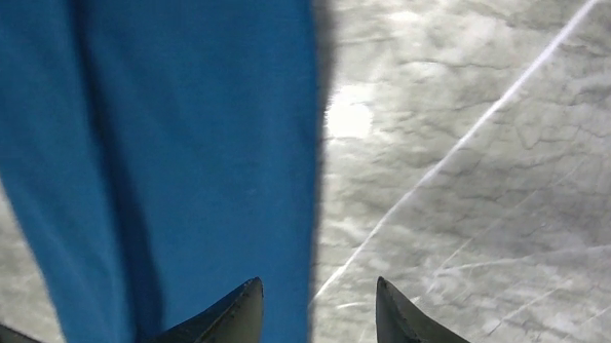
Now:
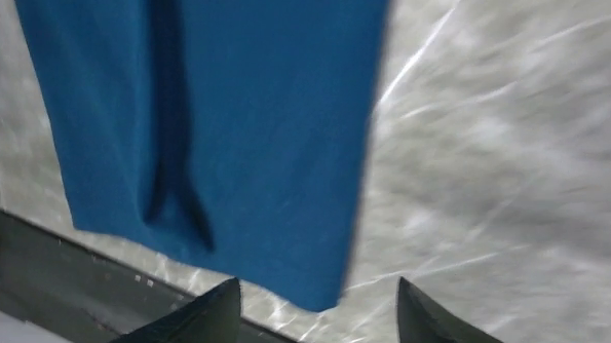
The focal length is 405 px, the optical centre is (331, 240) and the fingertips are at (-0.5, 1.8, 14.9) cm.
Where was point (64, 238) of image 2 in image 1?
out of view
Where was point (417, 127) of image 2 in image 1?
[349, 316]
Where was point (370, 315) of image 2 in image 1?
out of view
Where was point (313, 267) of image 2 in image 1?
out of view
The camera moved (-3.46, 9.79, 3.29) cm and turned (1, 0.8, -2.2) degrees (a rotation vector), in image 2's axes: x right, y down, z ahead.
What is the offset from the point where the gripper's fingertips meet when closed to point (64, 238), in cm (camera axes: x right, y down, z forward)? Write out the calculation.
Same point in image 1: out of view, so can't triangulate
Depth ≈ 31.5 cm
Right of the camera ≈ -21.1 cm
Down from the camera ≈ -0.1 cm
From the fingertips = (right, down, depth) − fingertips = (-21.1, -0.1, 31.5) − (-0.5, 1.8, 14.9) = (-20.6, -1.9, 16.6) cm
Would closing now pinch that exact spot? no
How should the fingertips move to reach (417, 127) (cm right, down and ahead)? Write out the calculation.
Same point in image 1: (349, 316)
Lens distortion: small
Corrected for the turn = (349, 316) rotated by (-1, -0.8, 2.2) degrees = (340, 324)
Disparity in y = 324 − 127 = 197 px
Pixels from centre = 324 − 240 = 84 px
Depth = (focal length × move down − pixels from centre × move ahead) / disparity = (405 × 9.79 − 84 × 3.29) / 197 = (3964.95 − 276.36) / 197 = 3688.59 / 197 = 18.7 cm
Right of the camera = (x − centre x) × depth / focal length = (417 − 331) × 18.7 / 405 = 4.0 cm
Down from the camera = (y − centre y) × depth / focal length = (127 − 240) × 18.7 / 405 = -5.2 cm
From the fingertips = (right, down, depth) − fingertips = (4.0, -5.2, 18.7) − (-0.5, 1.8, 14.9) = (4.5, -7.0, 3.8) cm
Would closing now pinch that exact spot? no
